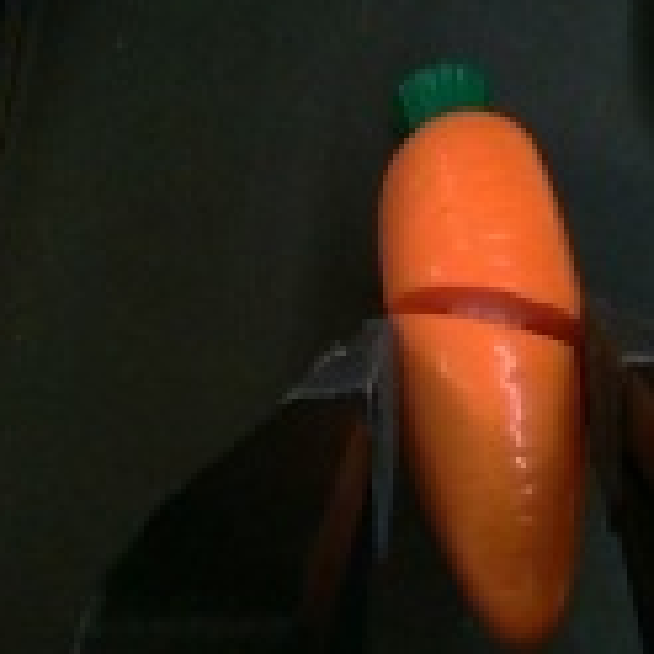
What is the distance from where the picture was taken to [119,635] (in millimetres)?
77

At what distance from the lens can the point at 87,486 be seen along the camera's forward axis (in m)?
0.246

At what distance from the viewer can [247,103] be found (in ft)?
0.774

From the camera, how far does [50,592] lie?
25.0 cm

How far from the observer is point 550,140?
0.701 feet

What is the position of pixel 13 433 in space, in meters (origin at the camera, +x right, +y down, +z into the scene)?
(-0.087, 0.022, 0.253)

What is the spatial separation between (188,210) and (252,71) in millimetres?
34

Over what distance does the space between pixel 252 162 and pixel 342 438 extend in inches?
5.54

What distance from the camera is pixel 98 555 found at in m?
0.245

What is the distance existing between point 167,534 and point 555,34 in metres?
0.168

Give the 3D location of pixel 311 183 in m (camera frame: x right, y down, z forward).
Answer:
(-0.004, -0.030, 0.231)

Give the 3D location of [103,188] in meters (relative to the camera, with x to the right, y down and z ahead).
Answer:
(-0.062, -0.030, 0.245)

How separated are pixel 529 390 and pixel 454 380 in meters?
0.012

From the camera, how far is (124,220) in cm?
24.3

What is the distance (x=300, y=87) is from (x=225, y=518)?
0.517ft

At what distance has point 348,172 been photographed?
0.229 metres

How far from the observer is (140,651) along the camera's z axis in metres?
0.076

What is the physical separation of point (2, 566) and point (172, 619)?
0.642ft
